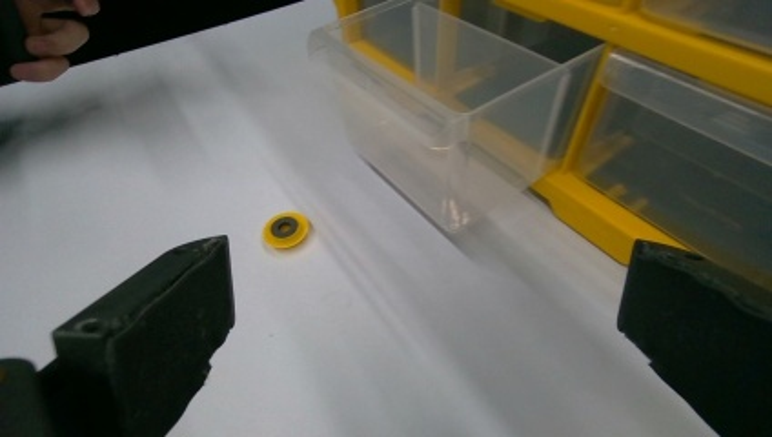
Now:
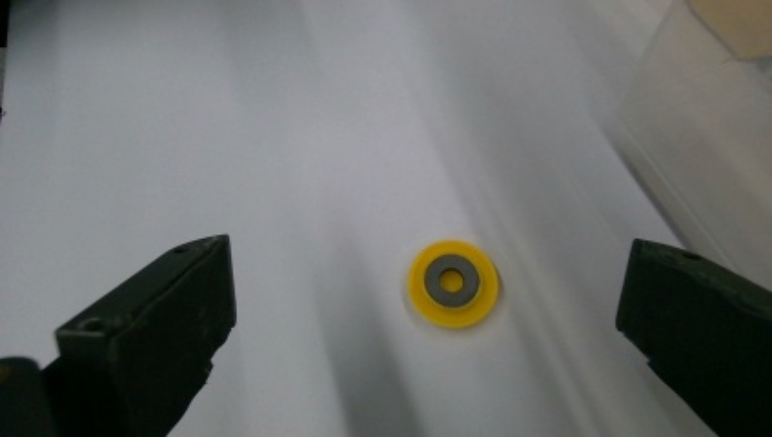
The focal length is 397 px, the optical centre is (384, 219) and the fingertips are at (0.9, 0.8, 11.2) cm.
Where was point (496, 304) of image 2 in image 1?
[308, 234]
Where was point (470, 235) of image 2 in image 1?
[294, 208]
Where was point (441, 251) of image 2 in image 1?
[278, 217]
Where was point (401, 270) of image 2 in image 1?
[259, 232]
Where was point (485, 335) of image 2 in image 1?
[305, 248]
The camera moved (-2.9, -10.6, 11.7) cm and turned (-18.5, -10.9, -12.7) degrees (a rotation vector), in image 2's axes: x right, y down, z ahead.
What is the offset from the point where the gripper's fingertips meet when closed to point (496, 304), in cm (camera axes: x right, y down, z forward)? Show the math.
Same point in image 1: (308, 234)
Lens distortion: small
With the camera's turn undone = (308, 234) rotated by (18.5, 10.9, 12.7) degrees = (396, 95)
Parallax in y = 95 - 304 = -209 px
Pixels from centre = 95 - 219 = -124 px
Depth = (focal length × move down - pixels from centre × move ahead) / parallax = (397 × (-10.6) - (-124) × 11.7) / (-209) = (-4208.2 - (-1450.8)) / (-209) = -2757.4 / (-209) = 13.2 cm
Right of the camera = (x - centre x) × depth / focal length = (496 - 384) × 13.2 / 397 = 3.7 cm
Down from the camera = (y - centre y) × depth / focal length = (304 - 219) × 13.2 / 397 = 2.8 cm
Offset = (right, down, depth) - fingertips = (3.7, 2.8, 13.2) - (0.9, 0.8, 11.2) = (2.8, 2.0, 2.0) cm
Between the fingers? no
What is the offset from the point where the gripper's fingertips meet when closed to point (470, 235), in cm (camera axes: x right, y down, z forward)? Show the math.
Same point in image 1: (294, 208)
Lens distortion: small
With the camera's turn undone = (294, 208) rotated by (18.5, 10.9, 12.7) degrees = (387, 64)
Parallax in y = 64 - 235 = -171 px
Pixels from centre = 64 - 219 = -155 px
Depth = (focal length × move down - pixels from centre × move ahead) / parallax = (397 × (-10.6) - (-155) × 11.7) / (-171) = (-4208.2 - (-1813.5)) / (-171) = -2394.7 / (-171) = 14.0 cm
Right of the camera = (x - centre x) × depth / focal length = (470 - 384) × 14.0 / 397 = 3.0 cm
Down from the camera = (y - centre y) × depth / focal length = (235 - 219) × 14.0 / 397 = 0.6 cm
Offset = (right, down, depth) - fingertips = (3.0, 0.6, 14.0) - (0.9, 0.8, 11.2) = (2.1, -0.2, 2.8) cm
Between the fingers? no
